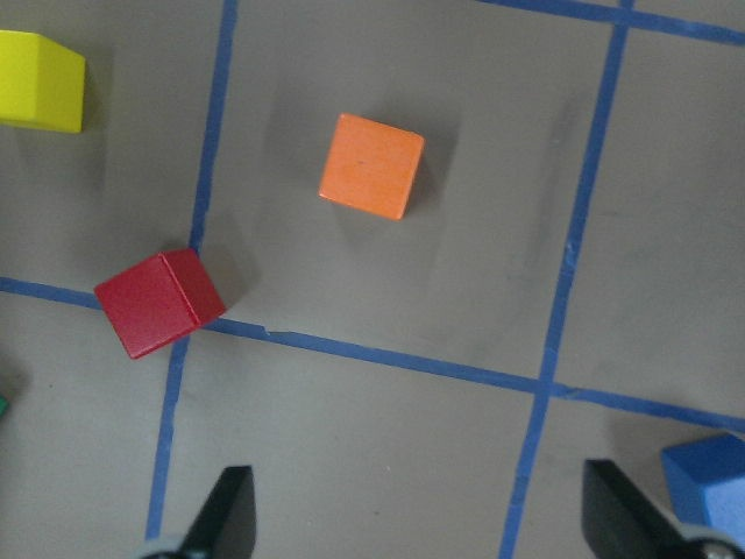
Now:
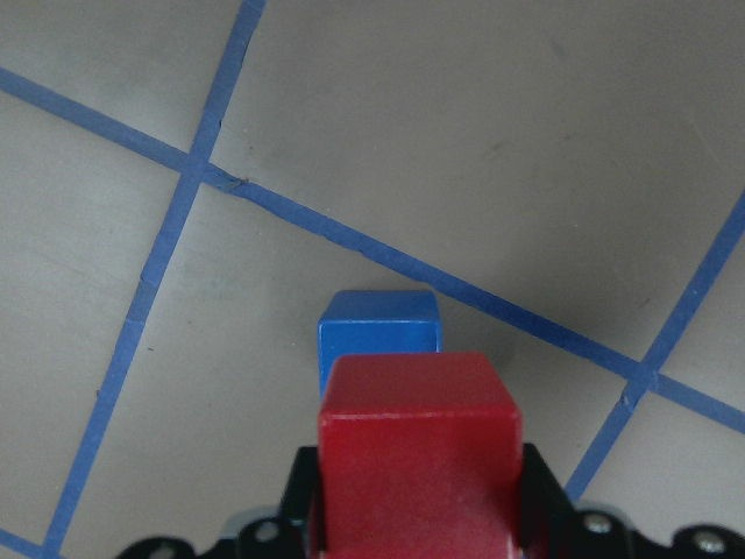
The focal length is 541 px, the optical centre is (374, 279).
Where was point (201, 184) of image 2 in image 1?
[550, 397]
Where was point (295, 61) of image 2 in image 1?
[603, 302]
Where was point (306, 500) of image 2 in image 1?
on the gripper
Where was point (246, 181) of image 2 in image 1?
[580, 388]
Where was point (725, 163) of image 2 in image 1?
out of view
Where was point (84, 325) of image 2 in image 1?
[475, 515]
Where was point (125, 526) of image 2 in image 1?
out of view
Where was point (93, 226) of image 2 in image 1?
[474, 443]
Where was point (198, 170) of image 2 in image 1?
[546, 387]
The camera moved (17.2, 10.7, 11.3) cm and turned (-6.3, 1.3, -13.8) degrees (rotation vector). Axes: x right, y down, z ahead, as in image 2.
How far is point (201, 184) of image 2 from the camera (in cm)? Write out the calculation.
Match in image 1: (550, 397)
Lens distortion: small
With the camera's turn undone = (550, 397) rotated by (6.3, -1.3, 13.8) degrees = (508, 372)
Parallax in x = 508 - 201 = 307 px
Pixels from centre = 508 - 374 = 134 px
Depth = (focal length * move right - pixels from centre * move ahead) / parallax = (541 * 17.2 - 134 * 11.3) / 307 = (9305.2 - 1514.2) / 307 = 7791 / 307 = 25.4 cm
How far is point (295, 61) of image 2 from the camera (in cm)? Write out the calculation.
Match in image 1: (603, 302)
Lens distortion: small
With the camera's turn undone = (603, 302) rotated by (6.3, -1.3, 13.8) degrees = (583, 295)
Parallax in x = 583 - 295 = 288 px
Pixels from centre = 583 - 374 = 209 px
Depth = (focal length * move right - pixels from centre * move ahead) / parallax = (541 * 17.2 - 209 * 11.3) / 288 = (9305.2 - 2361.7) / 288 = 6943.5 / 288 = 24.1 cm
